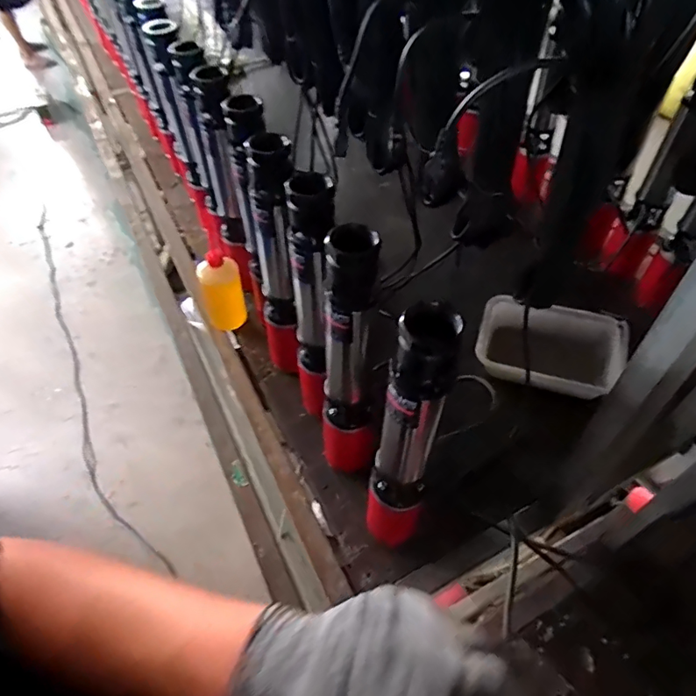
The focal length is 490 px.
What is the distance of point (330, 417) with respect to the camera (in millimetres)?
700

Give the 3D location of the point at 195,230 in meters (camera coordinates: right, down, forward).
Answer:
(-0.371, -0.286, 1.205)

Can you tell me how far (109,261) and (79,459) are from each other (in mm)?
1037

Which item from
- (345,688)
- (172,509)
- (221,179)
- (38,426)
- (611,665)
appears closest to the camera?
(345,688)

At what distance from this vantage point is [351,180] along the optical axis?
1.270 metres

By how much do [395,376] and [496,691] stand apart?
0.281 meters

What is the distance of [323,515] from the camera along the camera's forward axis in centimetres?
76.7

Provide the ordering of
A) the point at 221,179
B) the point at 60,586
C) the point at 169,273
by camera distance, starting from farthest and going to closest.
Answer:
the point at 169,273 → the point at 221,179 → the point at 60,586

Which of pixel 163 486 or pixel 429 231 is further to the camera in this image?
pixel 163 486

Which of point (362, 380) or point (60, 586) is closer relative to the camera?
point (60, 586)

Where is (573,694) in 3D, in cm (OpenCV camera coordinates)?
(28.0, 43.0, 61.2)

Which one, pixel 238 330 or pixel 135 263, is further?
pixel 135 263

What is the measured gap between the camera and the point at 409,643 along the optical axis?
0.251 m

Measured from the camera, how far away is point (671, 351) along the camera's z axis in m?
0.450

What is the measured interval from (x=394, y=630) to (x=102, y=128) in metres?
1.810

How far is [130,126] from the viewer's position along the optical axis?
1.750m

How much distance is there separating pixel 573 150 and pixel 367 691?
43.3 cm

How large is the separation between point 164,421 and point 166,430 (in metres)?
0.070

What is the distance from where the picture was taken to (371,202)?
51.68 inches

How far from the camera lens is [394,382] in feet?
1.586

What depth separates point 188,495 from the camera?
1612 millimetres

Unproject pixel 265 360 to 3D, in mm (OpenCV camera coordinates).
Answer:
(-161, 25, 957)

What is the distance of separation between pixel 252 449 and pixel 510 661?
0.923 meters
